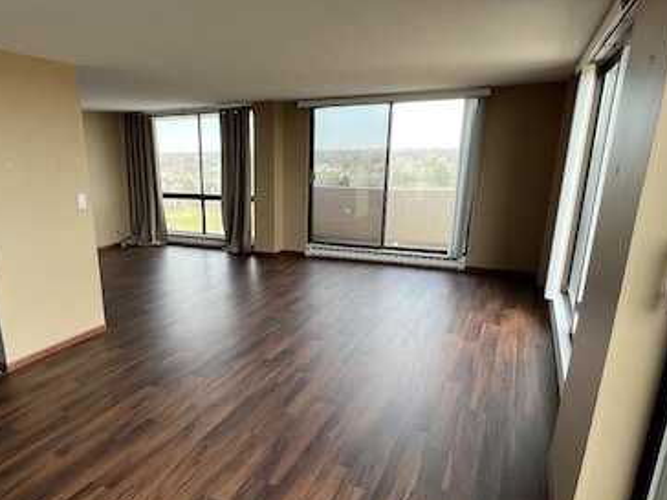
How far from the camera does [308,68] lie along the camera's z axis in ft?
13.9

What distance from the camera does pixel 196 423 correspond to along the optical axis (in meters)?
2.57

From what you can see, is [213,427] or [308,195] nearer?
[213,427]

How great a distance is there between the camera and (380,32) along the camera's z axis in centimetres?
306

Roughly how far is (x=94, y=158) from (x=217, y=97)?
8.79 feet

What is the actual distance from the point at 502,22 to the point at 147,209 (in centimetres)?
634

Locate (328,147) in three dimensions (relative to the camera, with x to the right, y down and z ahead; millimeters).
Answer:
(-154, -1443, 6921)

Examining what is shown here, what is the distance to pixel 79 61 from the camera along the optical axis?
3349 millimetres

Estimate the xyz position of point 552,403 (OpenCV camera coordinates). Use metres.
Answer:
(1.31, 0.97, 3.10)

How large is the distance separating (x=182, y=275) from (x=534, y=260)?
4.42 m

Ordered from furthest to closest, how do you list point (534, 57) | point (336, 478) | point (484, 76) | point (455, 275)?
1. point (455, 275)
2. point (484, 76)
3. point (534, 57)
4. point (336, 478)

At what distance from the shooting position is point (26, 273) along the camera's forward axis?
3156 mm

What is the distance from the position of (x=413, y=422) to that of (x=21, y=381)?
8.88ft

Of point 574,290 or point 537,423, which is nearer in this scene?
point 537,423

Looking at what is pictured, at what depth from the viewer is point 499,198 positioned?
6238mm

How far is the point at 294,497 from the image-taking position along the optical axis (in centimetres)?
206

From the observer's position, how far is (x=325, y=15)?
2.64m

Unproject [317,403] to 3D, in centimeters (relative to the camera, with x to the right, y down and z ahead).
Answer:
(-12, 98, 289)

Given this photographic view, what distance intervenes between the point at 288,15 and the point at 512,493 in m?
2.63

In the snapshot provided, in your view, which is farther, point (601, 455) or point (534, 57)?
point (534, 57)

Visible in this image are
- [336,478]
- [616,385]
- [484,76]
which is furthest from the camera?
[484,76]

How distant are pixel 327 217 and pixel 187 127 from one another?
2.87 metres

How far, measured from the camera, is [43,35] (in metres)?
2.62
